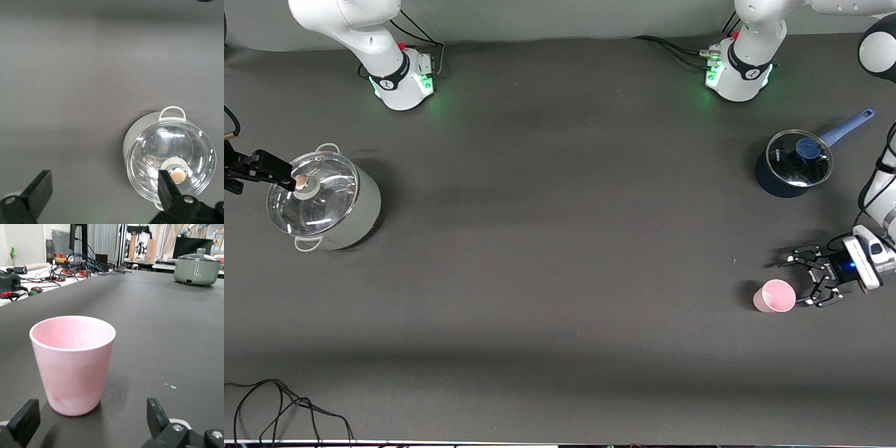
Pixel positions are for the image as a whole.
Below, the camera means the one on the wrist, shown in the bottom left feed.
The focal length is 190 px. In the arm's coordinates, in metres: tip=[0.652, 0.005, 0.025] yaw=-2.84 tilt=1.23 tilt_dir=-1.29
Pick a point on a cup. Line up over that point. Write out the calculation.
Cup: at (74, 363)
Spot straight below the gripper: (93, 428)
Offset right in the picture ≈ -0.016 m
Offset up in the picture ≈ 0.001 m
Picture right, in the arm's axes = (cos(yaw), sin(yaw)) = (cos(-2.84), sin(-2.84)) = (-0.955, -0.297)
Picture up, in the arm's axes = (-sin(yaw), cos(yaw)) = (0.297, -0.955)
Move = offset right × picture right + offset up × picture up = -0.016 × (-0.955, -0.297) + 0.001 × (0.297, -0.955) = (0.016, 0.004) m
Target = tip + move = (0.652, 0.005) + (0.016, 0.004) = (0.668, 0.009) m
Length of the move = √(0.016² + 0.004²) = 0.016 m
Lined up to begin with (within 0.02 m)? 0.016 < 0.02, so yes
